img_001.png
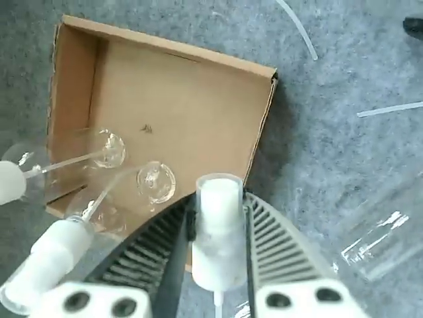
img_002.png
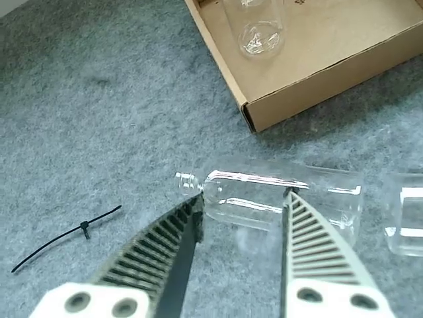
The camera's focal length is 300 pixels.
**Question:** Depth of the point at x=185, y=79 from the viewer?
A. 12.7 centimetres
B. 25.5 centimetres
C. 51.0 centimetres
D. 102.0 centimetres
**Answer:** B.

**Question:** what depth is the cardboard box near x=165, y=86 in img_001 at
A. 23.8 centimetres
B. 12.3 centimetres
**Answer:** A.

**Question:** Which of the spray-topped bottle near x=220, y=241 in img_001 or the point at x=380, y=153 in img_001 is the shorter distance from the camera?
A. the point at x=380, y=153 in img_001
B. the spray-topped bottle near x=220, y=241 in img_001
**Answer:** B.

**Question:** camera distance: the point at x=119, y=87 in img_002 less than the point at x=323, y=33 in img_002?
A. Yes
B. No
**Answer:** B.

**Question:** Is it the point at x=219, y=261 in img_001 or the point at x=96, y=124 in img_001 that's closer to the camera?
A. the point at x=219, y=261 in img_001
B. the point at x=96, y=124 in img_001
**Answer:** A.

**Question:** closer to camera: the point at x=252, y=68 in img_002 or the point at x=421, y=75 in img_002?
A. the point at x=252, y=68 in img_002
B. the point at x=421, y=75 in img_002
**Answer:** B.

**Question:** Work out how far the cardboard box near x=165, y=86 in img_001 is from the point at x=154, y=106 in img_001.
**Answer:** 1.9 centimetres

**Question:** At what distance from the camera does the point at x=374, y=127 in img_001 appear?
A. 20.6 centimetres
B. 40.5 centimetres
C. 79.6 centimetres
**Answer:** A.

